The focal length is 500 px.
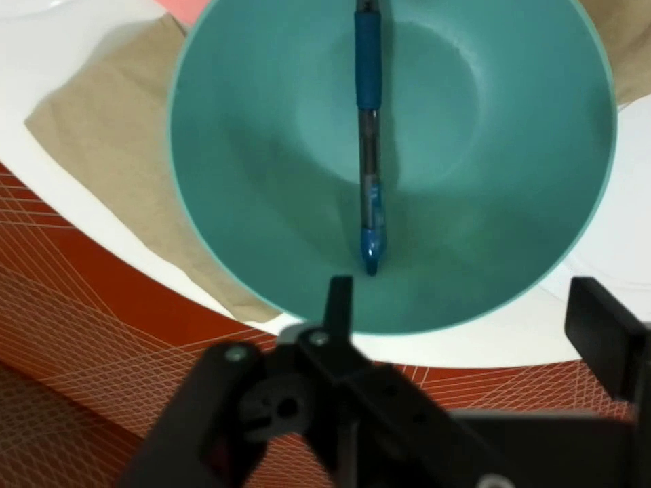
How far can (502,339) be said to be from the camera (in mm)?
325

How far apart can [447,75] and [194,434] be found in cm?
19.6

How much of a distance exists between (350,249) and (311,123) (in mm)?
68

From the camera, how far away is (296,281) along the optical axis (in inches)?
9.31

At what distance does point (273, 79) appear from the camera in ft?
0.75

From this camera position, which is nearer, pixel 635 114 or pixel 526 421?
pixel 526 421

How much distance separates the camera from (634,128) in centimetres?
23.7

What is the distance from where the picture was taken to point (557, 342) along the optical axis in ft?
1.06

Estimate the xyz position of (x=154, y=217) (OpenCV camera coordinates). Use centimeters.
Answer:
(-9.5, -1.5, 28.9)

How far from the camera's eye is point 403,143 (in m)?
0.25

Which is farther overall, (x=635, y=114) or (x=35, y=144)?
(x=35, y=144)

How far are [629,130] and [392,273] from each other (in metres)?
0.14

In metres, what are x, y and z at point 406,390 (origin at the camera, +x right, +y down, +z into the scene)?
(0.015, 0.028, 0.093)

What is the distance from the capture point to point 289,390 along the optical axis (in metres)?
0.12

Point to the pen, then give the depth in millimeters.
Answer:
[368,68], 214 millimeters

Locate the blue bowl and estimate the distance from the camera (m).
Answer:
[234,169], 0.227 m

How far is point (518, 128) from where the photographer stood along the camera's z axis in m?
0.22

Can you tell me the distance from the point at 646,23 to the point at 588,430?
20.0 centimetres

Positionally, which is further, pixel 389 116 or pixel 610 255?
pixel 610 255
